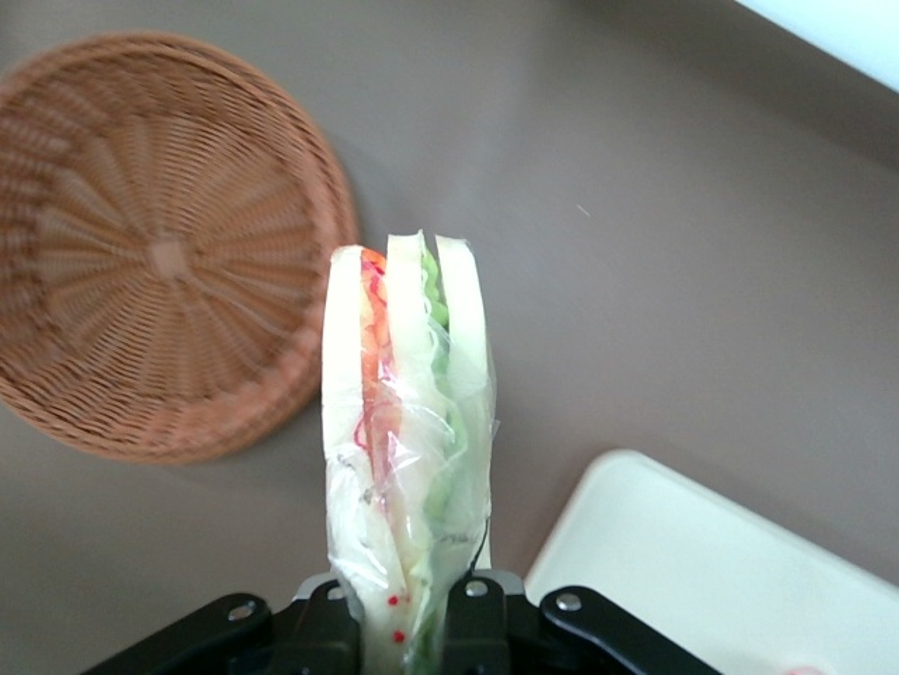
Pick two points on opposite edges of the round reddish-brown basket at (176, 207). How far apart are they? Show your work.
Actual span ≈ 28.8 cm
Opposite edges: (178, 37), (178, 461)
Apparent span = 461 − 37 = 424 px
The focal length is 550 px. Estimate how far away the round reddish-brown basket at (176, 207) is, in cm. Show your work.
Depth = focal length × actual span / apparent span = 550 × 28.8 / 424 = 37.4 cm
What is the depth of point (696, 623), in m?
0.444
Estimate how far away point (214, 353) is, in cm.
42.1
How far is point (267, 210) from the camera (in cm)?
41.2
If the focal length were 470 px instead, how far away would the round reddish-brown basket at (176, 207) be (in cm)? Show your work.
Depth = focal length × actual span / apparent span = 470 × 28.8 / 424 = 31.9 cm
